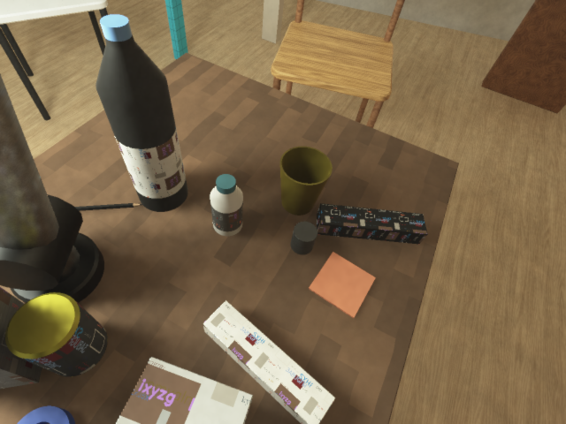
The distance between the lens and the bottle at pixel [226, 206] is 52.5 cm.
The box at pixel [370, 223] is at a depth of 59.5 cm.
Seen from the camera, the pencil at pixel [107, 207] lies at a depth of 59.3 cm.
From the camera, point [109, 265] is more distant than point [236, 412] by 16.2 cm.
